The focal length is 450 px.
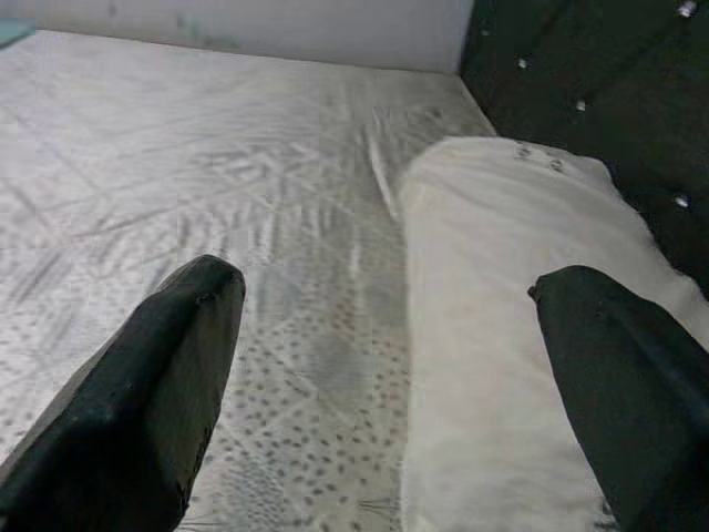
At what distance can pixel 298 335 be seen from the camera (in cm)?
56.6

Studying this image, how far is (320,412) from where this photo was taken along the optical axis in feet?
1.603

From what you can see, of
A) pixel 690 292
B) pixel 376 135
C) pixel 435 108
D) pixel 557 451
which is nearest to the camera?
pixel 557 451

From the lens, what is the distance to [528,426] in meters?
0.363

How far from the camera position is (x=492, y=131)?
1106mm

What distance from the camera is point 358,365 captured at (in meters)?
0.546

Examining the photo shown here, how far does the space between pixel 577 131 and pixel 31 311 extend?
87.3cm

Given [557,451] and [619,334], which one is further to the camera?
[557,451]

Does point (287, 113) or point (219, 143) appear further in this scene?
point (287, 113)

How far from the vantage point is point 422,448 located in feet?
1.315

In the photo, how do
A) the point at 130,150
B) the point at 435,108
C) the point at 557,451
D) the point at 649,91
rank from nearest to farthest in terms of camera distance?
the point at 557,451
the point at 649,91
the point at 130,150
the point at 435,108

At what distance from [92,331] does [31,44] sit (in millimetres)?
1078

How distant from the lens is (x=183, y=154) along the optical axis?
861 millimetres

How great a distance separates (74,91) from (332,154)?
611 millimetres

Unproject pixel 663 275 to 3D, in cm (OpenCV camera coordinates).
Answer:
(31.3, 1.3, 46.3)

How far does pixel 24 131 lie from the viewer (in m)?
0.858

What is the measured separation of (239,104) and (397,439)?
0.870 metres

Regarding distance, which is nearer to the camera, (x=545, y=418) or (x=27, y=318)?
(x=545, y=418)

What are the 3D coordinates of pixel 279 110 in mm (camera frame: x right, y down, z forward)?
(-181, -357, 1064)

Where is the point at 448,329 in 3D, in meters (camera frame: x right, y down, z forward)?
(0.092, 0.068, 0.454)

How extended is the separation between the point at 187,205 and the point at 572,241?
57.1cm

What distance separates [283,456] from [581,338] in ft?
1.364

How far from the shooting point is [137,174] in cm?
78.9
